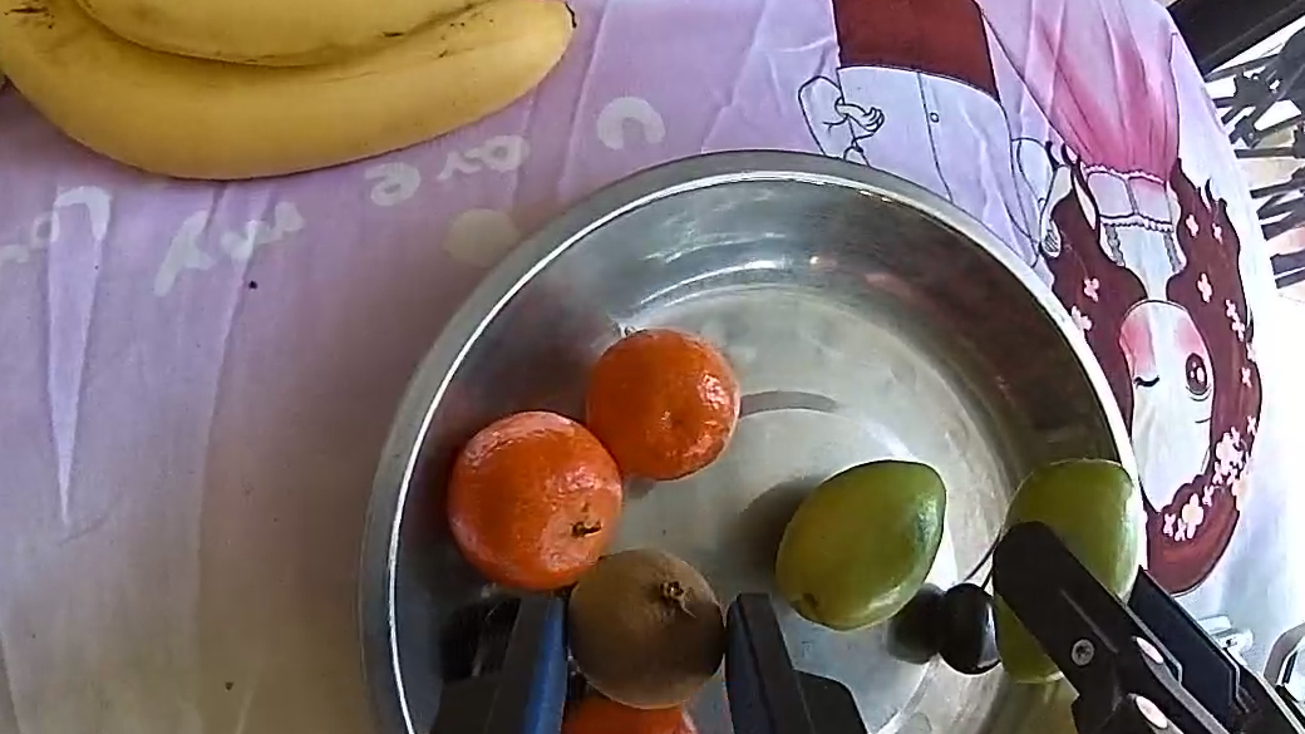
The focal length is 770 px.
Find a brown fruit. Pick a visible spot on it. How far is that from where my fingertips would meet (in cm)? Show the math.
Where the fingertips would meet: at (636, 619), depth ≈ 13.1 cm
Brown fruit: at (644, 612), depth ≈ 11.8 cm
Ahead = object depth - fingertip depth = 11.8 - 13.1 = -1.3 cm
Right of the fingertips ≈ 0.1 cm
Down from the fingertips ≈ -0.4 cm
Straight-line distance = √(ahead² + right² + down²) = √((-1.3)² + 0.1² + (-0.4)²) = 1.4 cm
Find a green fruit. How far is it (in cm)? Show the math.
Pixel: (861, 545)
Opposite edges: (820, 623), (902, 461)
Size in the image = √((902 - 820)² + (623 - 461)²) = 182 px
True size ≈ 4.6 cm
Depth = focal length × true size / size in the image = 770 × 4.6 / 182 = 19.5 cm
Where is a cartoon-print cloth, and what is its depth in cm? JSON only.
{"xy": [10, 443], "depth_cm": 15.0}
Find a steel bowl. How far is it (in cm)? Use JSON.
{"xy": [875, 324], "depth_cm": 22.7}
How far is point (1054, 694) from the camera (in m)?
0.21
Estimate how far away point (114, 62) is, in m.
0.14
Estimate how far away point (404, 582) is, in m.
0.15
